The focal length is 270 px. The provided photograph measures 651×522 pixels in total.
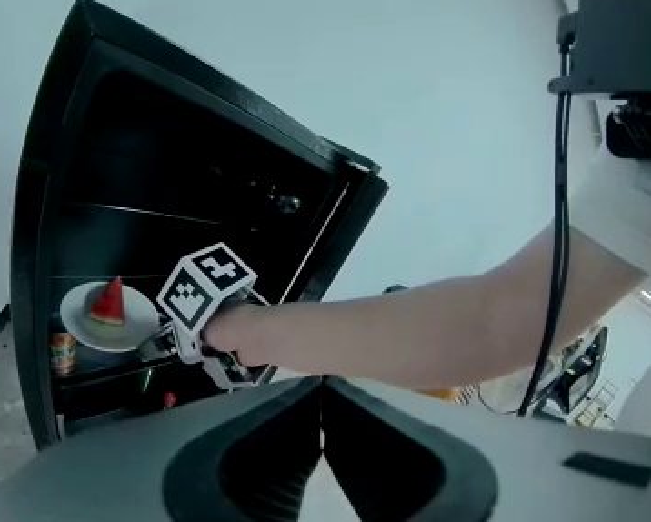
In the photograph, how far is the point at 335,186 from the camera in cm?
40.5

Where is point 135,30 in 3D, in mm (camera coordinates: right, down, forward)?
(-129, -154, 127)

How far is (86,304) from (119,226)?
0.18 meters

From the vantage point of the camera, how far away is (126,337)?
358mm

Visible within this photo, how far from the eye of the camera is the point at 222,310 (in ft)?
0.95

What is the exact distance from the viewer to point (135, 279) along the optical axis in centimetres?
52.7

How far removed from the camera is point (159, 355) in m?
0.33

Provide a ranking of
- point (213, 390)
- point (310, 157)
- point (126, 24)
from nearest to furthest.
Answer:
point (126, 24)
point (310, 157)
point (213, 390)

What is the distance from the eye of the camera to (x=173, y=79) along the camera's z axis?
0.556 ft

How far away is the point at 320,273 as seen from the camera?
0.45m

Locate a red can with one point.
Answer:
(64, 351)

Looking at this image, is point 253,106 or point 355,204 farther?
point 355,204

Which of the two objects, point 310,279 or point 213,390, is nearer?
point 310,279

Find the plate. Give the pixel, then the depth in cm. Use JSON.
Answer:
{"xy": [108, 337], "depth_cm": 33.8}

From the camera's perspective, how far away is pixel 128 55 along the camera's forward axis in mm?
135

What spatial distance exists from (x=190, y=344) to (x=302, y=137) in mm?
274

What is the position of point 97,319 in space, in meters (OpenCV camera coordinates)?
(-0.343, 0.092, 0.342)

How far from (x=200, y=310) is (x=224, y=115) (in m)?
0.19

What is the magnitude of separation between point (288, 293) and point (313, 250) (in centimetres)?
8.9
